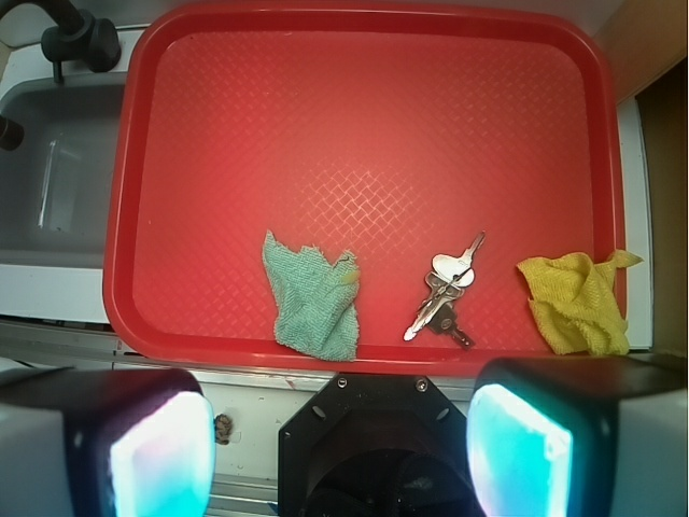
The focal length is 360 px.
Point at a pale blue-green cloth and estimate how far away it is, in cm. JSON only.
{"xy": [312, 295], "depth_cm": 26.7}
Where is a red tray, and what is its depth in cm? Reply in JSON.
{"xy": [367, 119], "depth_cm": 29.8}
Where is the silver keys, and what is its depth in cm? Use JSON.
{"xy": [444, 289], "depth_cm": 27.9}
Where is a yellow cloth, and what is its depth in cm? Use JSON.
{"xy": [575, 299], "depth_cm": 25.5}
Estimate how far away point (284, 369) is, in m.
0.28
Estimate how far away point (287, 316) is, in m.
0.27
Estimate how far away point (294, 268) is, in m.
0.28
